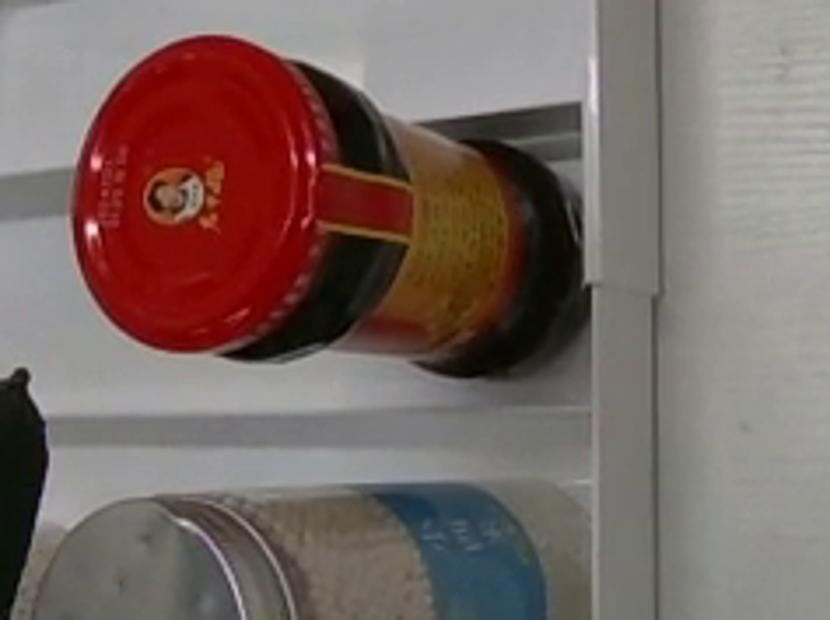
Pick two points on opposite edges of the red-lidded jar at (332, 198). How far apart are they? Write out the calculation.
Physical size: about 5.5 cm
Endpoints: (321, 348), (342, 82)
Size in the image = sqrt((342 - 321)^2 + (348 - 82)^2) = 267 px
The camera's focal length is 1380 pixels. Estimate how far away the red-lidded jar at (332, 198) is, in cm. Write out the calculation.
Distance = focal length * physical size / size in the image = 1380 * 5.5 / 267 = 28.4 cm
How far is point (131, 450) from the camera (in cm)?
45.7
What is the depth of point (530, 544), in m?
0.34
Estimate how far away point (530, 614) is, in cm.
33.0
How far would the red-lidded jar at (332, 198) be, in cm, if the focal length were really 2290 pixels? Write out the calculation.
Distance = focal length * physical size / size in the image = 2290 * 5.5 / 267 = 47.2 cm
